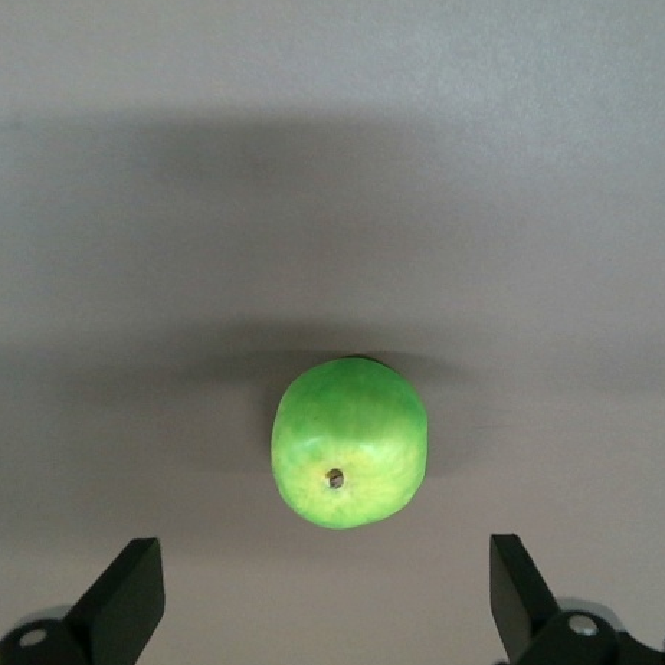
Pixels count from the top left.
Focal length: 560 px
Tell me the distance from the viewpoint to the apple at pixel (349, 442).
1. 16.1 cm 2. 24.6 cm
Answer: 2
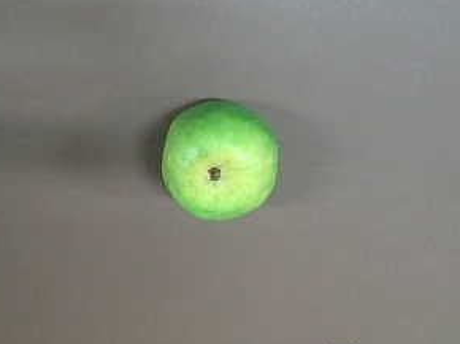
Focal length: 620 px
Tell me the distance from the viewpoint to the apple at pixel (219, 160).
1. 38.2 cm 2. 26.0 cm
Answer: 1
